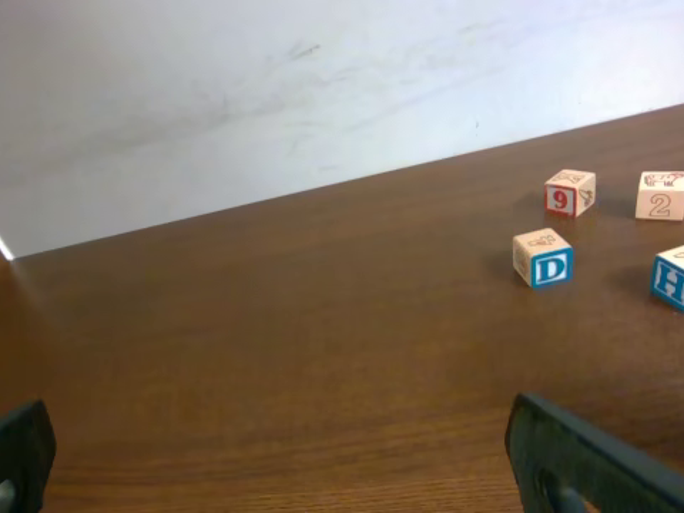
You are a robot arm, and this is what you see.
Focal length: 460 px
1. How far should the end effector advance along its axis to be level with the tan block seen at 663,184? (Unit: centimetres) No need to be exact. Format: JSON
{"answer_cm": 28}
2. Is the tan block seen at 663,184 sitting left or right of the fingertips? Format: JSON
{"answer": "right"}
